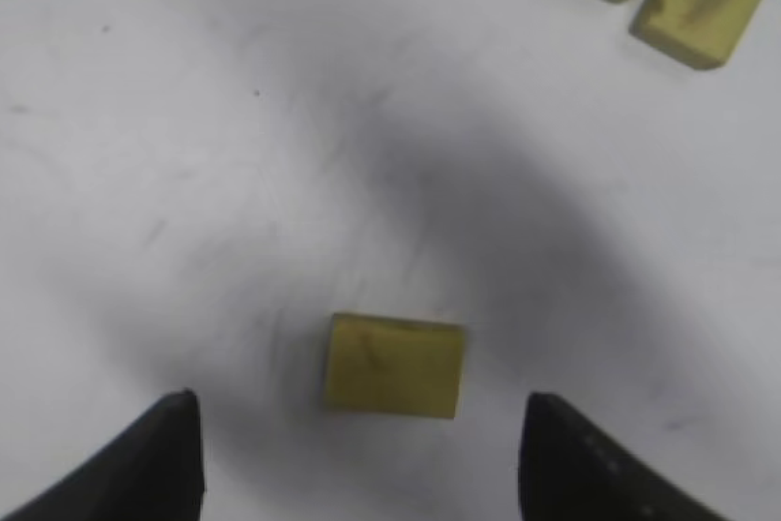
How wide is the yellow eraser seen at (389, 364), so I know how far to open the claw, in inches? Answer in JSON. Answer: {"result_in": 0.9}
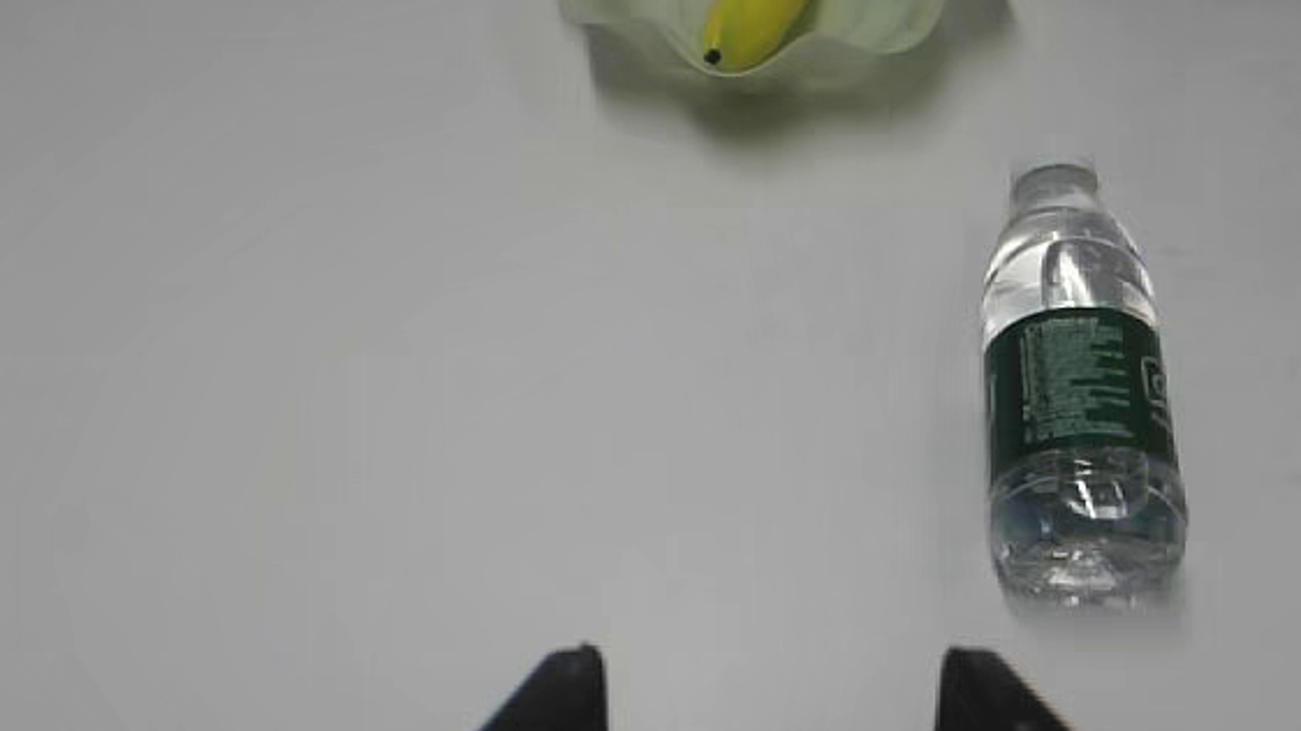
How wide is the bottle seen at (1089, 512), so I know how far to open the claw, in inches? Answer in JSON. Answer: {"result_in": 2.2}
